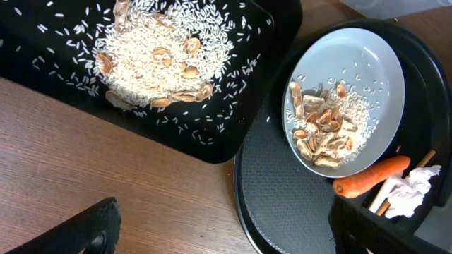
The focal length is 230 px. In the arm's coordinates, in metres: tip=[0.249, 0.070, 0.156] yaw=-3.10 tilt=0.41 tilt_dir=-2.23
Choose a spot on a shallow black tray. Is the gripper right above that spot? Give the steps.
Shallow black tray: at (272, 42)
Where the gripper would land: (184, 137)
Gap right in the picture ≈ 0.103 m
Gap up in the picture ≈ 0.107 m
Picture right, in the arm's axes = (cos(yaw), sin(yaw)) = (cos(-3.10), sin(-3.10)) = (-0.999, -0.042)
Picture up, in the arm's axes = (-sin(yaw), cos(yaw)) = (0.042, -0.999)
Move = gap right · picture right + gap up · picture up = 0.103 · (-0.999, -0.042) + 0.107 · (0.042, -0.999) = (-0.098, -0.111) m
Goal = tip + move = (0.249, 0.070) + (-0.098, -0.111) = (0.151, -0.041) m
Length of the move = √((-0.098)² + (-0.111)²) = 0.148 m
Lined up (within 0.02 m)? 0.148 ≥ 0.02, so no
